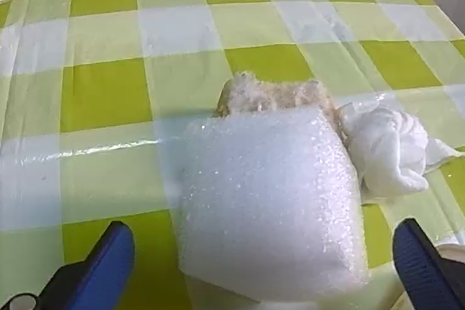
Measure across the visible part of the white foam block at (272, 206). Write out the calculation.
True size ≈ 6.5 cm
Opposite edges: (180, 215), (359, 198)
Size in pixels = √((359 − 180)² + (215 − 198)²) = 180 px
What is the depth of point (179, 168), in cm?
20.4
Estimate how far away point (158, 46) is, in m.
0.261
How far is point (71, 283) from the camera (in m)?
0.078
